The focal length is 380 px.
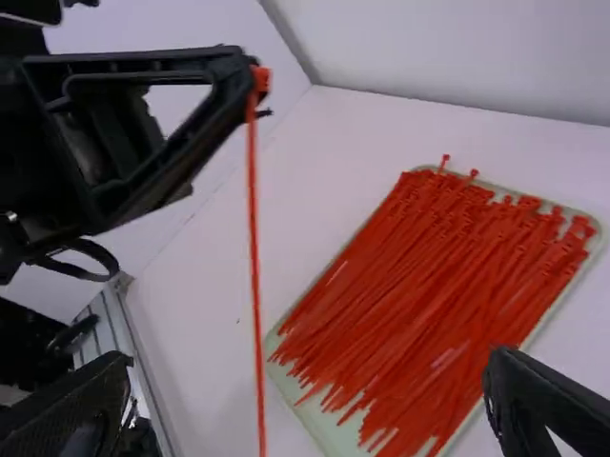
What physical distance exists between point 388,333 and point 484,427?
0.430 feet

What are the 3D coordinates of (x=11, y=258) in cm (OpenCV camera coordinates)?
(-10.2, 0.9, 12.8)

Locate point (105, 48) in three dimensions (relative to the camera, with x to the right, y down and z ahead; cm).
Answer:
(-35.5, -32.7, 65.4)

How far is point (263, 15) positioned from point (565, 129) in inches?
24.36

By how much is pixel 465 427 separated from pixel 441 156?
1.207ft

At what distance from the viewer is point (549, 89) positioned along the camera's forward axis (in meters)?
0.489

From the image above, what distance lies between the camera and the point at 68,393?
72 mm

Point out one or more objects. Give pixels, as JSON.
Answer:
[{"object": "single orange cable tie", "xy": [253, 267]}]

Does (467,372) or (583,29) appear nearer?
(467,372)

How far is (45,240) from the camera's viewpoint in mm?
139

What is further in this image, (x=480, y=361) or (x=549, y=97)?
(x=549, y=97)

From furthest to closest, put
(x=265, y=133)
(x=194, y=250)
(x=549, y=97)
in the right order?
(x=265, y=133)
(x=194, y=250)
(x=549, y=97)

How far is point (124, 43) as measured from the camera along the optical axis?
26.26 inches

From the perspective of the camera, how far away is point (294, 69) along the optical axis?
0.866 metres

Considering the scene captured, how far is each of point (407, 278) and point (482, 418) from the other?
6.63 inches

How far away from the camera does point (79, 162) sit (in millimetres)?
136

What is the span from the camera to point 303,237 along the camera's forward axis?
2.023 ft

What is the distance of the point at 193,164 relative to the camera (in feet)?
0.487
